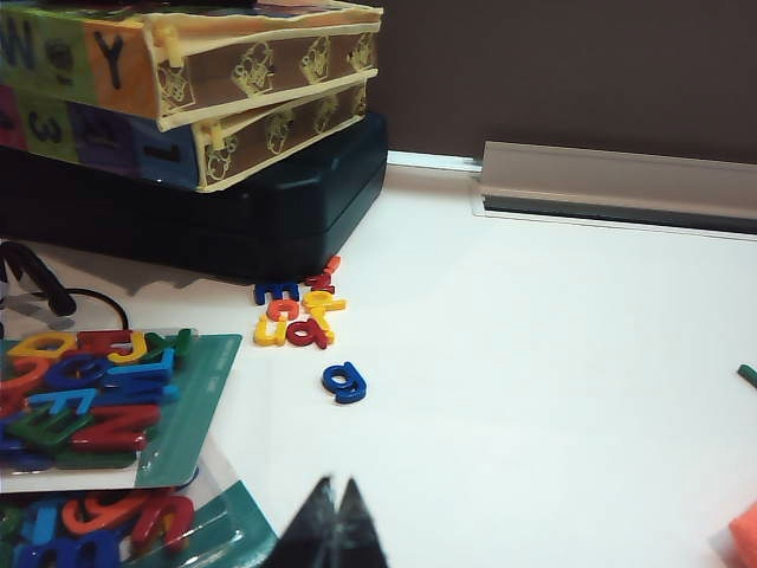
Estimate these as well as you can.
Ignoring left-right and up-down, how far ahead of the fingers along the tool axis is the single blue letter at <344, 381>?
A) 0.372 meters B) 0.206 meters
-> B) 0.206 meters
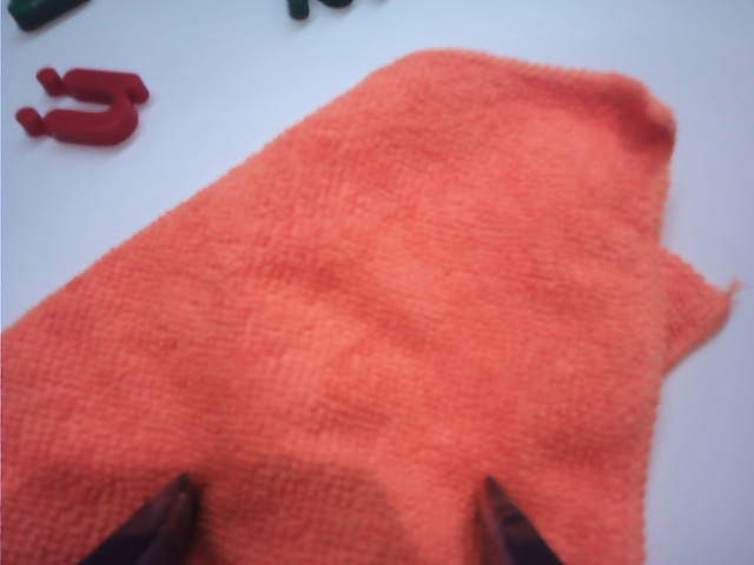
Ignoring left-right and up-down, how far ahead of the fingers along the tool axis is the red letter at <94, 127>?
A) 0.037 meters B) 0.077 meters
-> B) 0.077 meters
